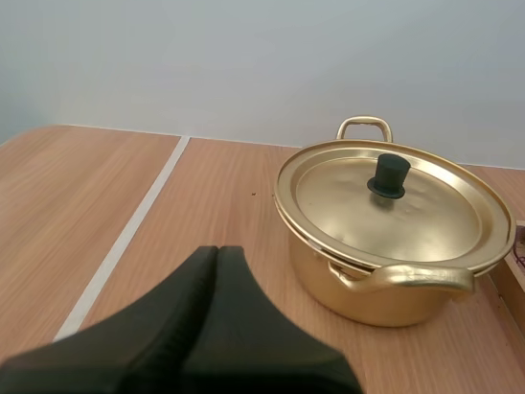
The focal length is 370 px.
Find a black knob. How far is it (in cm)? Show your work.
Pixel: (392, 167)
Endpoints: (383, 195), (396, 155)
Size in pixels = sqrt((396 - 383)^2 + (195 - 155)^2) = 42 px
True size: about 3.1 cm
Distance = focal length * true size / size in pixels = 370 * 3.1 / 42 = 27.3 cm
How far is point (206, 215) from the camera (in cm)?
36.5
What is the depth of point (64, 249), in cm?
31.3
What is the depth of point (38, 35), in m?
0.46
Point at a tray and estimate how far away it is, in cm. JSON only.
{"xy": [522, 277], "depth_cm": 28.0}
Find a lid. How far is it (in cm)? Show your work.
Pixel: (347, 202)
Endpoints: (299, 152), (488, 266)
Size in pixels = sqrt((488 - 299)^2 + (266 - 152)^2) = 221 px
True size: about 16.6 cm
Distance = focal length * true size / size in pixels = 370 * 16.6 / 221 = 27.8 cm
